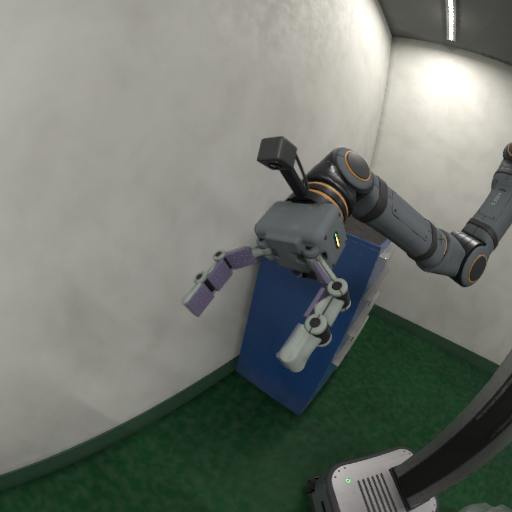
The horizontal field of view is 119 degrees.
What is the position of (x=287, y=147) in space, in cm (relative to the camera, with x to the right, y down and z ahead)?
(2.5, -8.7, 18.3)

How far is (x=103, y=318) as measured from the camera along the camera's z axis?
1.903 feet

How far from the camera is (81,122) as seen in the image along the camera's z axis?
0.362 metres

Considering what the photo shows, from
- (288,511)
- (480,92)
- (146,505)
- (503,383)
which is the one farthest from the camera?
(480,92)

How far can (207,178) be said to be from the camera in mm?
698

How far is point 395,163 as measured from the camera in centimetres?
184.9

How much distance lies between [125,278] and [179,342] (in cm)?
39.4

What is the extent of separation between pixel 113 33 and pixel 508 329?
9.950 ft

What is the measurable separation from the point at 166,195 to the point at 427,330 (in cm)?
242.3

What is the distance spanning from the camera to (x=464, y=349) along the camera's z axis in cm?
164.5

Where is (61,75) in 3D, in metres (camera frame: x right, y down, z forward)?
(-0.374, -0.347, 0.277)

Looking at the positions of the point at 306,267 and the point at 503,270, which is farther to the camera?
the point at 503,270

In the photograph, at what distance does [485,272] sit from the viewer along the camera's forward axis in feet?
4.858

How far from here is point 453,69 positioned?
1.234 meters

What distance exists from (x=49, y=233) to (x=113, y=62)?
38.8 centimetres

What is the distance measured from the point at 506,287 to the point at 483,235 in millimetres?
2062

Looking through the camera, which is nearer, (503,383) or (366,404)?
(503,383)

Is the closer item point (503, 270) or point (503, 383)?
point (503, 383)

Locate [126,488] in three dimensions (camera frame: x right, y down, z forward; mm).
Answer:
(-511, 918, 566)

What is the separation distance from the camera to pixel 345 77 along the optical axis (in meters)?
1.085

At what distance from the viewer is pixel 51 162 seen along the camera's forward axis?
0.347 m

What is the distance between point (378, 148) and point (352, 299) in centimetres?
173.2

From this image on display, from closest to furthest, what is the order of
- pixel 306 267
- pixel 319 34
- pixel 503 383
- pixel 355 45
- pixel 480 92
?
pixel 306 267
pixel 503 383
pixel 319 34
pixel 355 45
pixel 480 92
